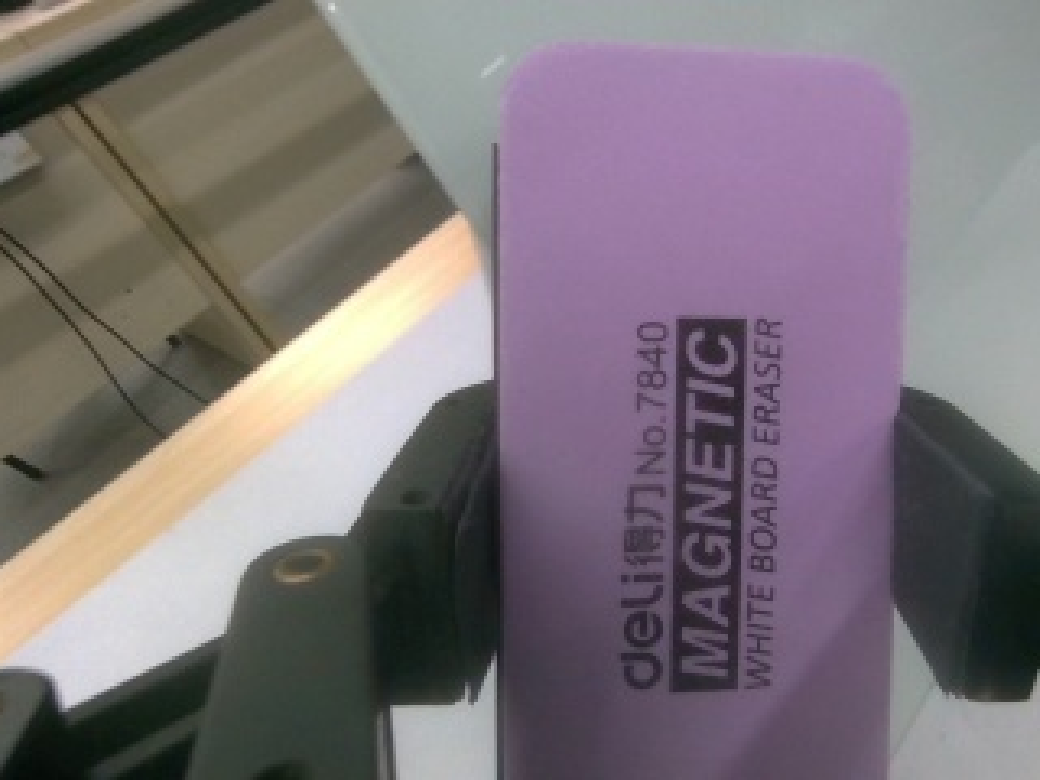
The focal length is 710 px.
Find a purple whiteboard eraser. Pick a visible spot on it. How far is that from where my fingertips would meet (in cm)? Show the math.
Where the fingertips would meet: at (677, 437), depth ≈ 11.4 cm
Purple whiteboard eraser: at (706, 177), depth ≈ 7.7 cm
Ahead = object depth - fingertip depth = 7.7 - 11.4 = -3.7 cm
Right of the fingertips ≈ 0.0 cm
Down from the fingertips ≈ -3.1 cm
Straight-line distance = √(ahead² + right² + down²) = √((-3.7)² + 0.0² + (-3.1)²) = 4.8 cm
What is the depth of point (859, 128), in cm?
7.9
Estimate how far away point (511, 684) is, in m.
0.078
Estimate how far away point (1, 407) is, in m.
1.111
